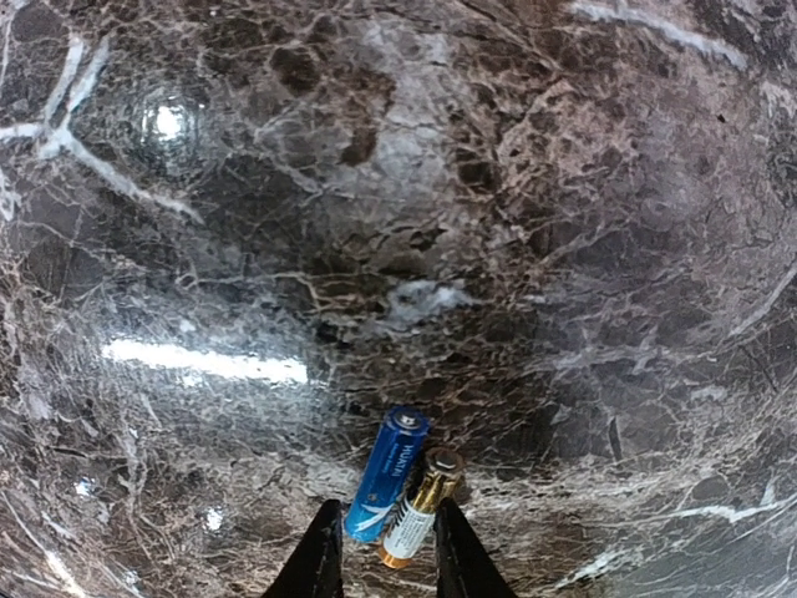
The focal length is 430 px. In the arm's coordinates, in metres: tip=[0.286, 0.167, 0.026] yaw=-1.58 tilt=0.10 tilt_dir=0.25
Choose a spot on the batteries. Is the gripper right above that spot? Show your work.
Batteries: at (401, 480)
Going straight down, the gripper lands at: (388, 502)
Gap right in the picture ≈ 0.003 m
Gap up in the picture ≈ 0.007 m
Picture right, in the arm's axes = (cos(yaw), sin(yaw)) = (cos(-1.58), sin(-1.58)) = (-0.009, -1.000)
Picture up, in the arm's axes = (-sin(yaw), cos(yaw)) = (1.000, -0.009)
Move = gap right * picture right + gap up * picture up = 0.003 * (-0.009, -1.000) + 0.007 * (1.000, -0.009) = (0.007, -0.003) m
Goal = tip + move = (0.286, 0.167) + (0.007, -0.003) = (0.293, 0.164) m
Length of the move = sqrt(0.007^2 + (-0.003)^2) = 0.008 m
Lined up (within 0.02 m)? 0.008 < 0.02, so yes
